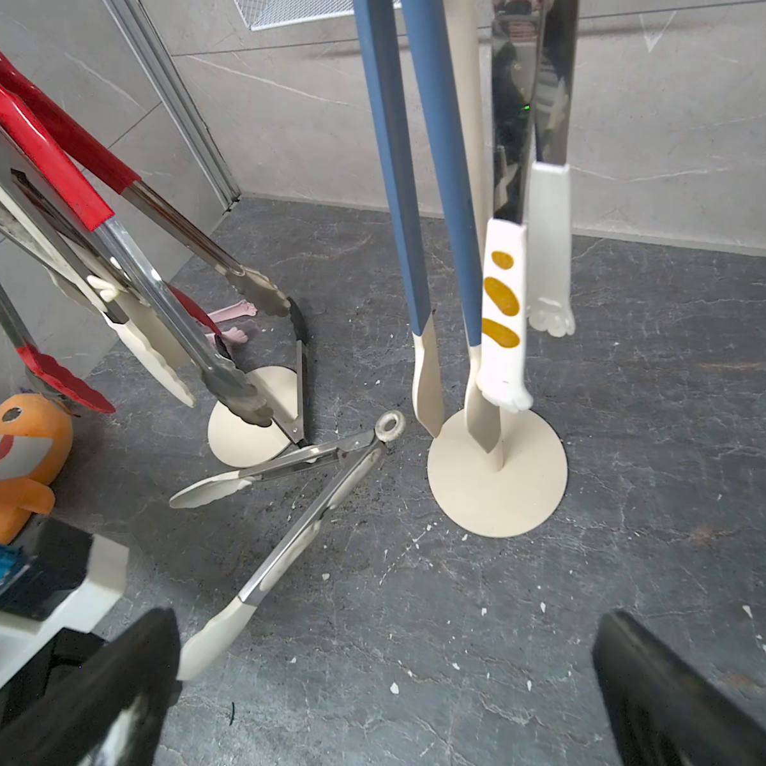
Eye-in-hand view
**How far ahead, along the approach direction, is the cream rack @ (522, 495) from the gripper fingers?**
27cm

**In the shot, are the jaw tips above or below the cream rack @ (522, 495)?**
below

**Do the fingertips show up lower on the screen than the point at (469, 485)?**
yes

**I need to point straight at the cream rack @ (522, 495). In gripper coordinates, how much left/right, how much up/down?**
12cm to the right, then 19cm down

